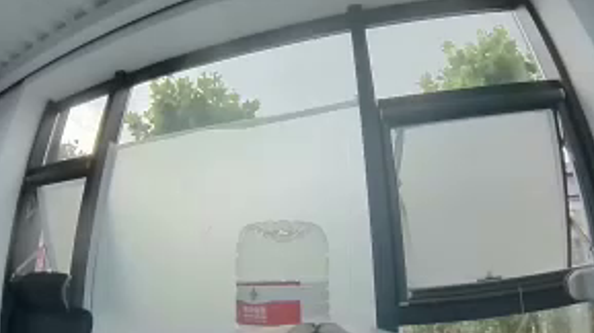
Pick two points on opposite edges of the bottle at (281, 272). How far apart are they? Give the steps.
Physical span ≈ 22.5 cm
Endpoints: (236, 274), (328, 271)
Apparent span = √((328 − 236)² + (274 − 271)²) = 92 px
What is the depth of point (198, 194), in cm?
154.2
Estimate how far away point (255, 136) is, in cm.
155.8
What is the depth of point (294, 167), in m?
1.445
